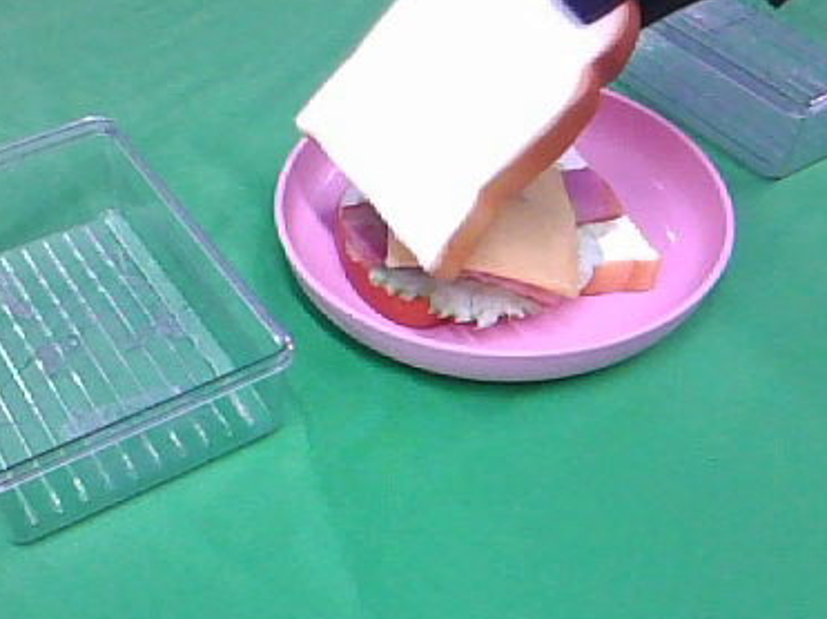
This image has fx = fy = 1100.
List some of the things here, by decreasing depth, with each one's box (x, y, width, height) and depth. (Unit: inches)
- pink plate: [274, 91, 459, 290]; 21.2 in
- sandwich: [334, 149, 326, 178]; 19.1 in

